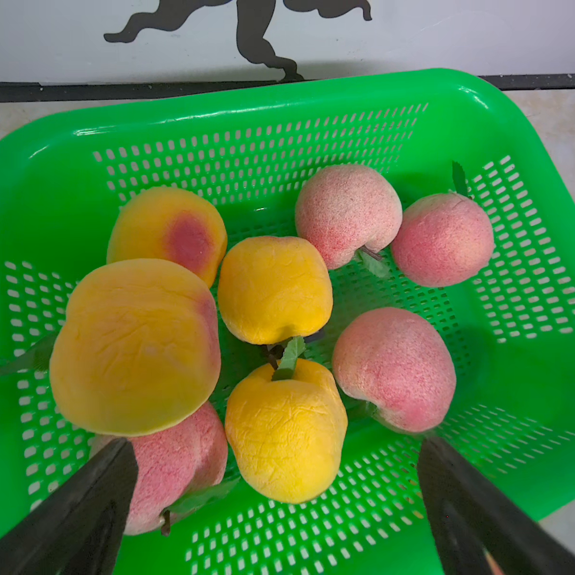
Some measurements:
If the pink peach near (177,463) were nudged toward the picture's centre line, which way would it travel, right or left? Right.
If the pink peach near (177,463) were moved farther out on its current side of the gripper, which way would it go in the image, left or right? Left.
